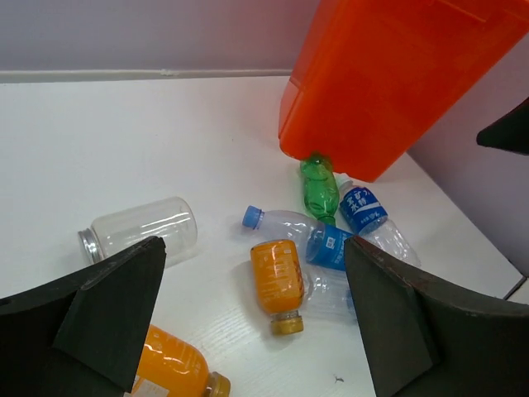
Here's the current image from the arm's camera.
with the blue cap at (250, 221) as reference, is the orange bottle at (279, 289) up or down in the image
1) down
2) up
Answer:
1
i'm wondering: would 4 cm forward take the fingertips past the orange bottle at (279, 289)?
1) No
2) Yes
Answer:
1
In the picture, do the jaws of the gripper sit to the left or to the right of the green plastic bottle at (320, 189)?
1) right
2) left
Answer:
2
Relative to the photo, should the orange bottle at (279, 289) be pushed down or up so it arrives at the green plastic bottle at (320, 189)?
1) down
2) up
Answer:
2
which way from the jaws is the orange bottle at (279, 289) in the image, right or left?
1) right
2) left
Answer:
1
How should the gripper move sideways to get away from the blue cap at (250, 221): to the left or to the right?
1) right
2) left
Answer:
1
